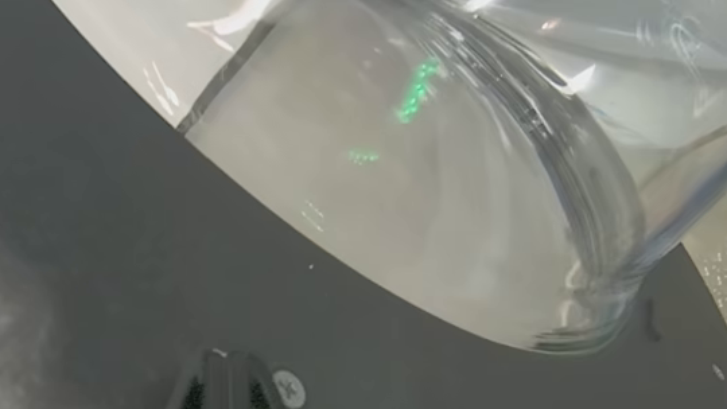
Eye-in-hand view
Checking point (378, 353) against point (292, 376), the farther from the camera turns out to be point (378, 353).
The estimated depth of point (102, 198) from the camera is 4.9 in.
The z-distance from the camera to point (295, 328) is 5.4 in.
